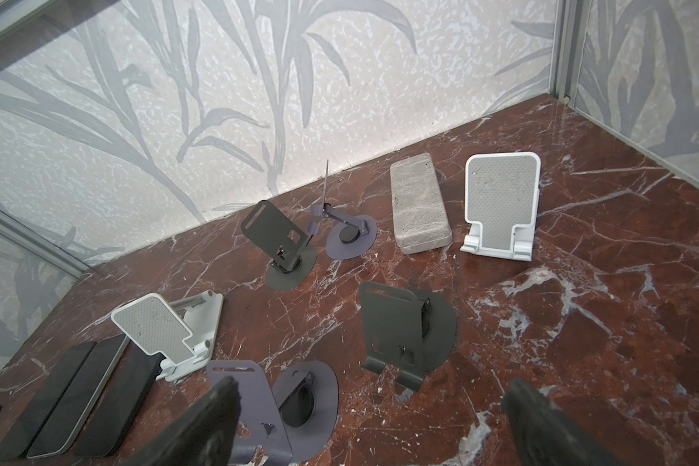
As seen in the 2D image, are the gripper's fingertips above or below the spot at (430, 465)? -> In the 2D image, the gripper's fingertips are above the spot at (430, 465).
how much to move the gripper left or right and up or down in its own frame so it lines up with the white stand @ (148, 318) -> Shift 263 millimeters left and 131 millimeters down.
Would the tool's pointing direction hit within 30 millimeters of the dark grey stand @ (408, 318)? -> No.
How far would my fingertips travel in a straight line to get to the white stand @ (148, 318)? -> Around 342 millimeters to the white stand @ (148, 318).
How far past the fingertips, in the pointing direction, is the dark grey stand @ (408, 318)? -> Roughly 104 millimeters ahead of the tips.
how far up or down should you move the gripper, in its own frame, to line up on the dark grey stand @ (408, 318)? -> It's 64 millimeters down in the gripper's frame.
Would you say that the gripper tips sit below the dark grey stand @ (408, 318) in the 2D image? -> Yes.
